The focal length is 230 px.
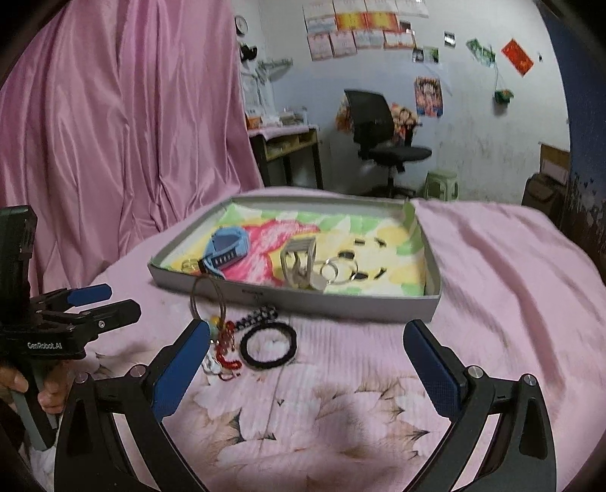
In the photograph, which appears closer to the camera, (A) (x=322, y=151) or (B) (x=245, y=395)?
(B) (x=245, y=395)

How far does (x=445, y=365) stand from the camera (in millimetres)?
65

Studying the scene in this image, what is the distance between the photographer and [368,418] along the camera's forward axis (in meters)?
0.124

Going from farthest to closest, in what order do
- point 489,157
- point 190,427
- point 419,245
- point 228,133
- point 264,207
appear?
1. point 489,157
2. point 228,133
3. point 264,207
4. point 419,245
5. point 190,427

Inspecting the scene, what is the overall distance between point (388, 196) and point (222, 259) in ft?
5.606

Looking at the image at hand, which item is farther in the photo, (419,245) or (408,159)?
(408,159)

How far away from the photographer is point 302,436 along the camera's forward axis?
117 mm

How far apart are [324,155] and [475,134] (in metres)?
1.433

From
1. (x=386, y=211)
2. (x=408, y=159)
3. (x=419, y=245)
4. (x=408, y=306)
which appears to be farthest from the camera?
(x=408, y=159)

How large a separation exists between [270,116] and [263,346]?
166.0 cm

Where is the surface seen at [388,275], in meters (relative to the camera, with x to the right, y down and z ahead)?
(0.098, 0.024, 0.261)

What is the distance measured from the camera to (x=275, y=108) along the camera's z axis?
1834mm

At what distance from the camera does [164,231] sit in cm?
45.5

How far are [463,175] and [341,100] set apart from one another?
1.274 meters

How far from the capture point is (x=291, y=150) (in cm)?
131.9

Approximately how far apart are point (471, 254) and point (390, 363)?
22.0cm

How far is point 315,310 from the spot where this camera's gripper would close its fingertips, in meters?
0.089

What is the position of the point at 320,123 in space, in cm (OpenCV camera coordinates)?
(13.7, -116.3, 181.9)

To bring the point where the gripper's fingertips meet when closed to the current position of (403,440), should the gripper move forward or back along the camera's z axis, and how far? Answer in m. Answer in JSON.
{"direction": "back", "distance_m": 0.025}

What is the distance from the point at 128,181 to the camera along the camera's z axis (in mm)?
514

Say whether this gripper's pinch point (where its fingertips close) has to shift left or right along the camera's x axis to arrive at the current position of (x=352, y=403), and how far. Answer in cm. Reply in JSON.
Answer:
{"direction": "right", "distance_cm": 3.2}

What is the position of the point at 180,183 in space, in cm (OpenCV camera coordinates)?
(-49.8, -28.9, 80.9)

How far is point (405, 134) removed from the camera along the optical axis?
1.607 meters

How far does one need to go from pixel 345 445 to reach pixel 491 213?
1.633ft

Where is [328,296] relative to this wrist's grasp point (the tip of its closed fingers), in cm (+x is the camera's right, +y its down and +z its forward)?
(2.0, 0.0, 7.1)

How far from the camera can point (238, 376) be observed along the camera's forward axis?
16.4 centimetres

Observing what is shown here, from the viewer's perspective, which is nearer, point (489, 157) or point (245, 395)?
point (245, 395)
